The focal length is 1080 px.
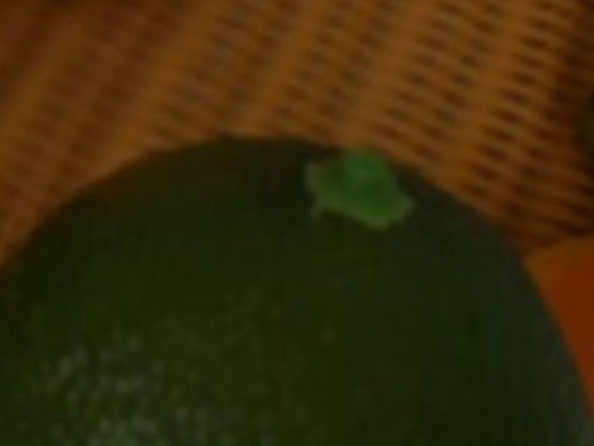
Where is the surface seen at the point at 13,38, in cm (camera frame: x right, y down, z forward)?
(-6.6, -4.3, 24.9)

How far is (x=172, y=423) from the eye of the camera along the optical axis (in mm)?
77

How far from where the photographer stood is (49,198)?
0.810 ft

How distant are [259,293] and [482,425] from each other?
0.062 feet

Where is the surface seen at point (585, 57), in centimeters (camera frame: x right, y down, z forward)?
(7.2, -4.2, 27.9)

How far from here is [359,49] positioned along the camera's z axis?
10.58 inches

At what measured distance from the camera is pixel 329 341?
8.1 cm

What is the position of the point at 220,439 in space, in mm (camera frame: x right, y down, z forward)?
(-5, 15, 77)

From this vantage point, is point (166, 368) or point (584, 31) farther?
point (584, 31)

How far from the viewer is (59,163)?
9.77 inches

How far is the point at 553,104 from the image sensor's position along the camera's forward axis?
27.9cm

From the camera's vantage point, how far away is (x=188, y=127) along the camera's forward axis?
10.09 inches

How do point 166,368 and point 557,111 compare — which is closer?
point 166,368

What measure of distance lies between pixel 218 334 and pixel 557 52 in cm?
21.7

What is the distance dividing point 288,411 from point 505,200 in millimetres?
202

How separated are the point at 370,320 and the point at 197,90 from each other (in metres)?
0.183

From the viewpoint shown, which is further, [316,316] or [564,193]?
[564,193]

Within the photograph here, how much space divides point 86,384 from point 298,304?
17 mm

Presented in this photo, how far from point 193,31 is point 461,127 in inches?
2.76

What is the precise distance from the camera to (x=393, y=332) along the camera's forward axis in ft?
0.270

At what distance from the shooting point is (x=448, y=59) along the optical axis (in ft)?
0.898
